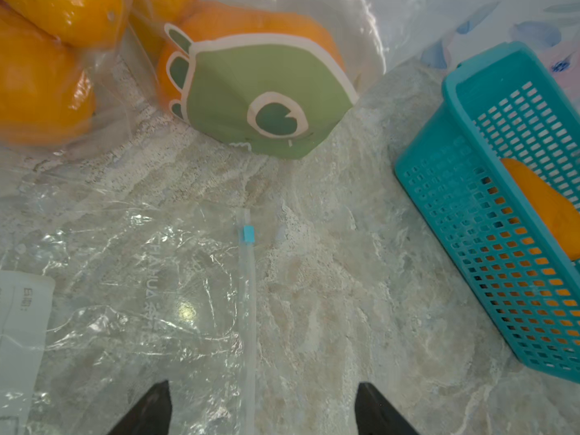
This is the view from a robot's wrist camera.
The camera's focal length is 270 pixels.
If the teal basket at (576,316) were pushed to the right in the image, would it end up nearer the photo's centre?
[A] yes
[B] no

B

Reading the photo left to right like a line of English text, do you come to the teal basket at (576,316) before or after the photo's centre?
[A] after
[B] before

A

